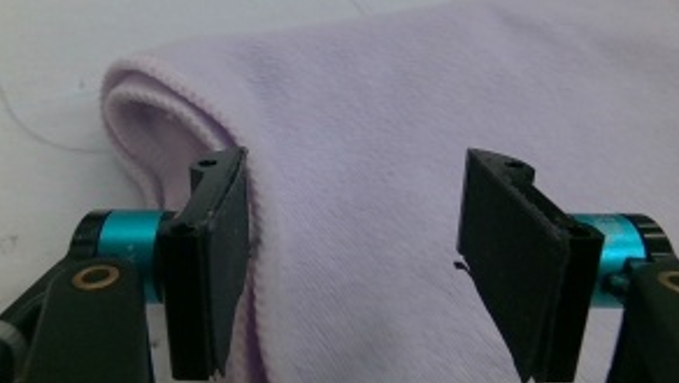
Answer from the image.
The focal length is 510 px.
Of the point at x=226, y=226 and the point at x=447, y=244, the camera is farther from the point at x=447, y=244.
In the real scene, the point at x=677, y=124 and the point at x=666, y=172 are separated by 42 mm, point to point.
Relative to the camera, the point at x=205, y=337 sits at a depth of 73 mm.
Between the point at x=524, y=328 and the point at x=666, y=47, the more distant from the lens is the point at x=666, y=47.
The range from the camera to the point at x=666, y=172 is 231 mm.
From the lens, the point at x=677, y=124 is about 257 mm away.
